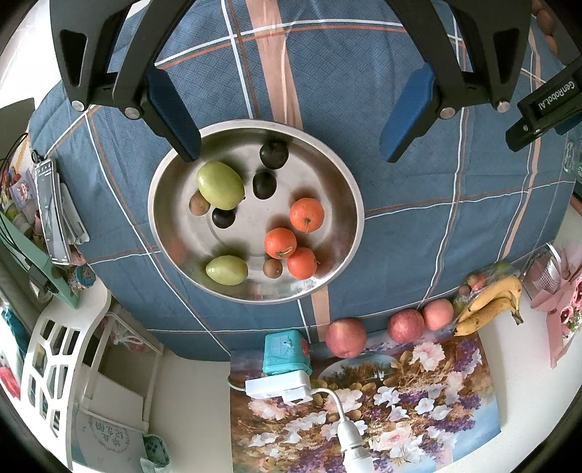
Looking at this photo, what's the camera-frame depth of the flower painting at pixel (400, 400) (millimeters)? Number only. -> 293
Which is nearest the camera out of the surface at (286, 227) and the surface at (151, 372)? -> surface at (286, 227)
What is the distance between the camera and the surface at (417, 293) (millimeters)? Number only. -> 343
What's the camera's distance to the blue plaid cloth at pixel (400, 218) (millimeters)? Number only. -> 254
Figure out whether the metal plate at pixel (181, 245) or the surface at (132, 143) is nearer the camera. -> surface at (132, 143)
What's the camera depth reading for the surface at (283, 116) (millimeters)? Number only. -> 187
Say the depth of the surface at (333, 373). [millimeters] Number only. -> 370
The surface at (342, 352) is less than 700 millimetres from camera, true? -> Yes
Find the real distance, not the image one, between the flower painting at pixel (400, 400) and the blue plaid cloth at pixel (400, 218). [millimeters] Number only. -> 364
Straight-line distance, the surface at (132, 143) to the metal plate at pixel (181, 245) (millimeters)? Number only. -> 135
